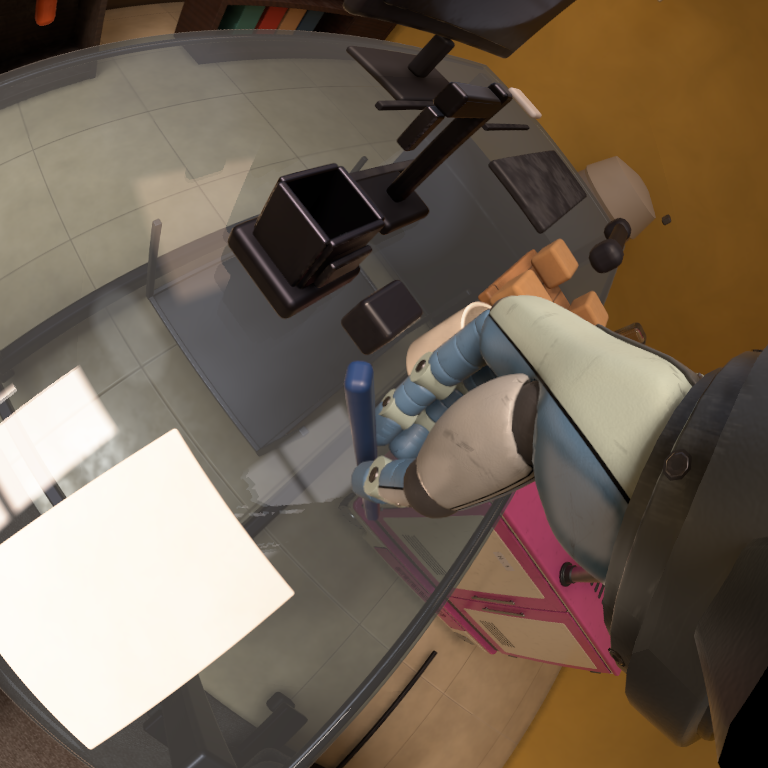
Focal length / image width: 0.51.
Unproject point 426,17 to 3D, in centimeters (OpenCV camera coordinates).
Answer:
(7.1, -61.3, 44.9)

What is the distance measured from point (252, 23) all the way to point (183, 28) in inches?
13.85

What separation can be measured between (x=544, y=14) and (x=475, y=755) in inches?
93.87

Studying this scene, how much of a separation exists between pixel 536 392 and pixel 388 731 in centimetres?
142.5

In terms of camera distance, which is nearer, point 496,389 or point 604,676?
point 496,389

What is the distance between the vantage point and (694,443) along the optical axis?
3.6 centimetres

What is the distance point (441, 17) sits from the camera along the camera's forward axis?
451 millimetres

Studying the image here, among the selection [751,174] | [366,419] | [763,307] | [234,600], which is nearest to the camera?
[366,419]

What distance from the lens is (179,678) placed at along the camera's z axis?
0.661ft

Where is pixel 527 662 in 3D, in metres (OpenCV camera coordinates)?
(0.623, 1.209, 1.321)

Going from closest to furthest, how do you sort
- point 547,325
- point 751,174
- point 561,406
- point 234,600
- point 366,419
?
point 561,406, point 547,325, point 366,419, point 234,600, point 751,174

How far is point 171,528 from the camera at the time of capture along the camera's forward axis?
23.9cm

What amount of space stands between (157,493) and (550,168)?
109.2 centimetres

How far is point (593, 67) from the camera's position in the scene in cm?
140.6

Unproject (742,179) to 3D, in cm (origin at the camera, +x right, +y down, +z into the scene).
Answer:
(187.9, -107.2, 123.0)

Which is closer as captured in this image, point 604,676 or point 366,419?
point 366,419

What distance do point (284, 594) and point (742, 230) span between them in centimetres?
251.5

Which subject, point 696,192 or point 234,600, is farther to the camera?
point 696,192

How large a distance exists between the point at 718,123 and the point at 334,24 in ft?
7.21

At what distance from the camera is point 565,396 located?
64 millimetres

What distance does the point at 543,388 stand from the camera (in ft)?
0.23

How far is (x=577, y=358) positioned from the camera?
67mm

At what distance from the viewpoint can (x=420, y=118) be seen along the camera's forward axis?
284 mm
